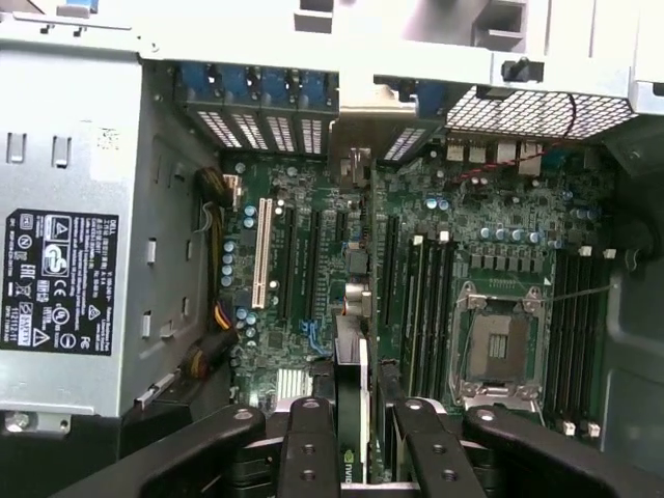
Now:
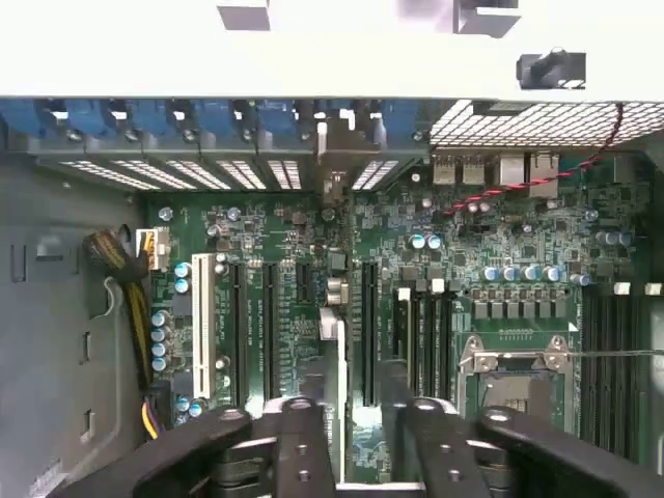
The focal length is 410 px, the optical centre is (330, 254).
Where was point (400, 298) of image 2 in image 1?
[415, 243]
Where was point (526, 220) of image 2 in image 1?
[516, 194]
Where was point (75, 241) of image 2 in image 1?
[190, 171]
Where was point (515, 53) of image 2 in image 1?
[501, 59]
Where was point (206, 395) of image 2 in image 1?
[262, 306]
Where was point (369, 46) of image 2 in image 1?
[417, 49]
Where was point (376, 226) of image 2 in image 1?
[399, 190]
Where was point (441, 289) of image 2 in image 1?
[447, 239]
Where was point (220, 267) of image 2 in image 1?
[279, 210]
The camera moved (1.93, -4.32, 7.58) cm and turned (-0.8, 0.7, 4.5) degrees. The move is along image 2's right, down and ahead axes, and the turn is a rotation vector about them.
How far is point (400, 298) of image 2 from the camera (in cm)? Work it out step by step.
Same point in image 1: (415, 243)
Lens distortion: small
Corrected for the turn = (415, 243) rotated by (0.8, -0.7, -4.5) degrees = (408, 231)
Parallax in y = 231 - 298 = -67 px
Pixels from centre = 231 - 254 = -23 px
Depth = (focal length × move down - pixels from centre × move ahead) / parallax = (410 × (-4.32) - (-23) × 7.58) / (-67) = (-1771.2 - (-174.34)) / (-67) = -1596.86 / (-67) = 23.8 cm
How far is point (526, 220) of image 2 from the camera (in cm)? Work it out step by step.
Same point in image 1: (516, 194)
Lens distortion: small
Corrected for the turn = (516, 194) rotated by (0.8, -0.7, -4.5) degrees = (505, 174)
Parallax in y = 174 - 220 = -46 px
Pixels from centre = 174 - 254 = -80 px
Depth = (focal length × move down - pixels from centre × move ahead) / parallax = (410 × (-4.32) - (-80) × 7.58) / (-46) = (-1771.2 - (-606.4)) / (-46) = -1164.8 / (-46) = 25.3 cm
